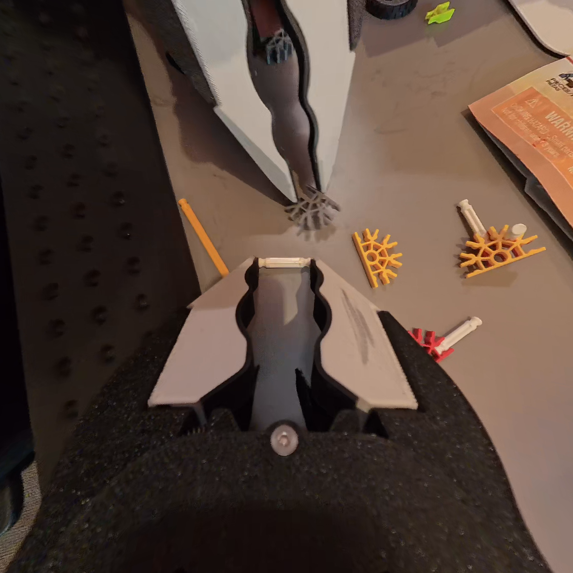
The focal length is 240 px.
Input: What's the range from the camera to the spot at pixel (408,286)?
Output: approximately 15.3 centimeters
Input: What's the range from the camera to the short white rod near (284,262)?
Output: approximately 15.2 centimeters
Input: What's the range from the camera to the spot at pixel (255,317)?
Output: approximately 15.1 centimeters
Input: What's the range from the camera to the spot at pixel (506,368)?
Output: approximately 14.3 centimeters
